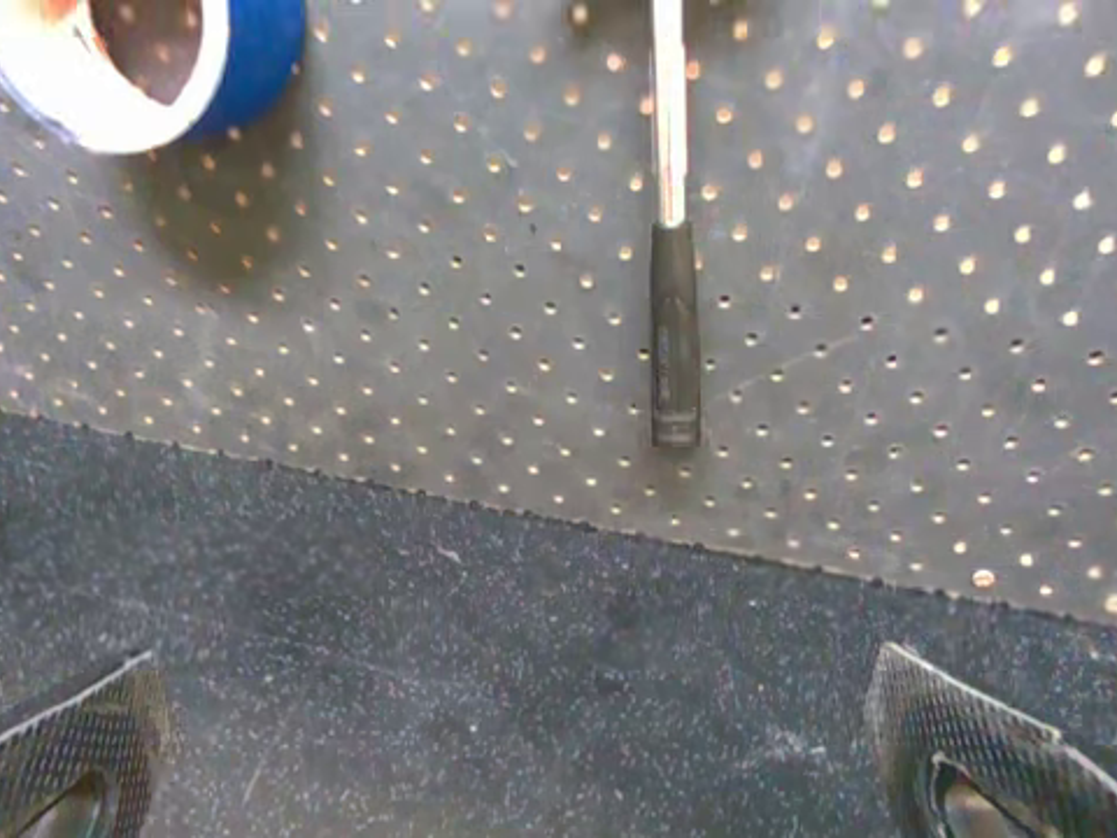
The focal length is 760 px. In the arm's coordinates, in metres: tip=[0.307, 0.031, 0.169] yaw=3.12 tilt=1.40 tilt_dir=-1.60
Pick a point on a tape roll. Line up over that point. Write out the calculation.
Tape roll: pixel (140, 59)
Going straight down, the gripper lands: below the picture
Error right in the picture: about -0.147 m
Error up in the picture: about 0.245 m
Picture right, in the arm's axes = (cos(yaw), sin(yaw)) = (cos(3.12), sin(3.12)) = (-1.000, 0.022)
Picture up, in the arm's axes = (-sin(yaw), cos(yaw)) = (-0.022, -1.000)
Move = error right * picture right + error up * picture up = -0.147 * (-1.000, 0.022) + 0.245 * (-0.022, -1.000) = (0.142, -0.248) m
Goal = tip + move = (0.307, 0.031) + (0.142, -0.248) = (0.449, -0.217) m
Distance to move = sqrt(0.142^2 + (-0.248)^2) = 0.286 m
Lined up already (within 0.02 m)? 0.286 >= 0.02, so no
